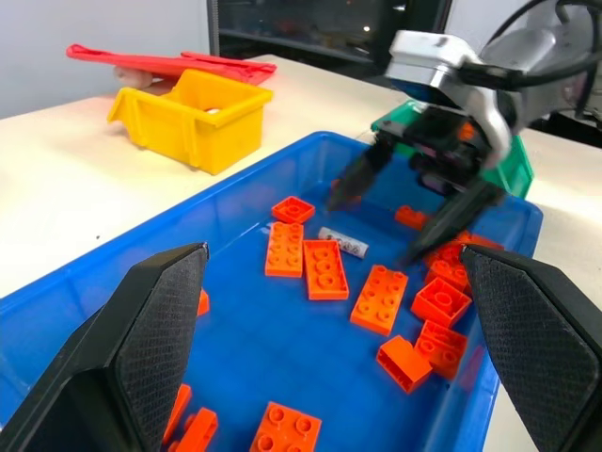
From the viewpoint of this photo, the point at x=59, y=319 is 22 centimeters away.
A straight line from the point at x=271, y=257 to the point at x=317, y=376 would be 10 centimeters long.
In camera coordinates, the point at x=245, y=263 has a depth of 31 centimeters.
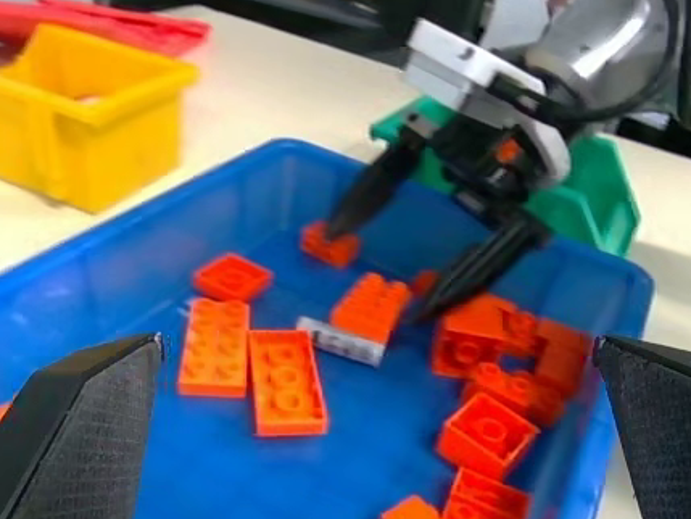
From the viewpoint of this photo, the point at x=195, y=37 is 74 centimeters away.
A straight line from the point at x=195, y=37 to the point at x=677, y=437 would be 75 centimeters long.
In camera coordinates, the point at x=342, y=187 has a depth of 40 centimeters.
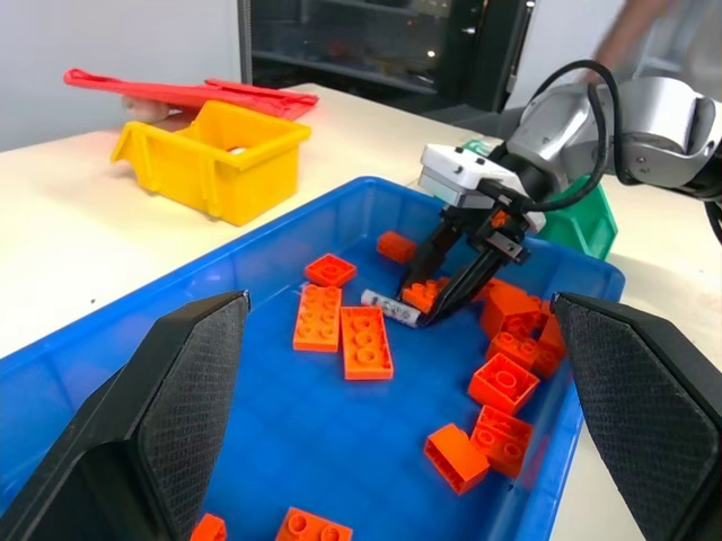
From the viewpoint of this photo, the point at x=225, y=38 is 92 centimeters away.
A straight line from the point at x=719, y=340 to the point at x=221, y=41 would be 97 centimeters long.
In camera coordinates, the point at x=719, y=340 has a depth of 38 centimeters.
